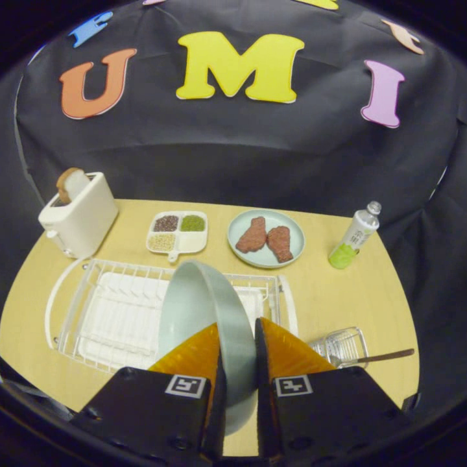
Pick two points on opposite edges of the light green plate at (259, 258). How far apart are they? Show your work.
Real size ~ 20.7 cm
Edges: (227, 239), (304, 239)
Size in pixels = 304 - 227 = 77 px
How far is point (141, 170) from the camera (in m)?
0.66
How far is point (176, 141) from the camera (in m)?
0.58
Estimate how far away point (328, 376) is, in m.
0.06
